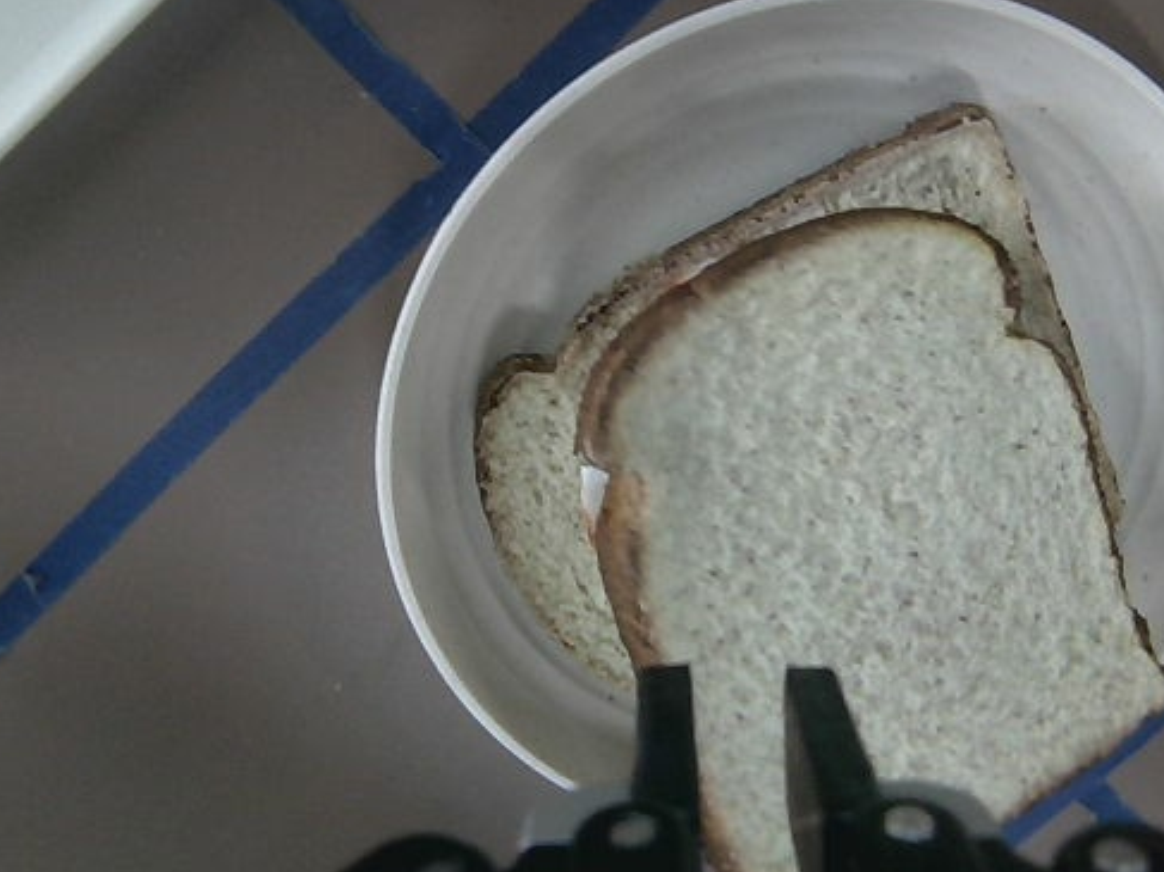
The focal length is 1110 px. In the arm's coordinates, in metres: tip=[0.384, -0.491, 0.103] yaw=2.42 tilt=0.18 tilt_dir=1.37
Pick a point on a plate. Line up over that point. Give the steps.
Plate: at (742, 96)
Going straight down, the gripper lands at: (688, 558)
Gap right in the picture ≈ 0.014 m
Gap up in the picture ≈ 0.088 m
Picture right, in the arm's axes = (cos(yaw), sin(yaw)) = (cos(2.42), sin(2.42)) = (-0.751, 0.661)
Picture up, in the arm's axes = (-sin(yaw), cos(yaw)) = (-0.661, -0.751)
Move = gap right · picture right + gap up · picture up = 0.014 · (-0.751, 0.661) + 0.088 · (-0.661, -0.751) = (-0.069, -0.057) m
Goal = tip + move = (0.384, -0.491) + (-0.069, -0.057) = (0.315, -0.548) m
Length of the move = √((-0.069)² + (-0.057)²) = 0.089 m
Lined up to begin with (within 0.02 m)? 0.089 ≥ 0.02, so no
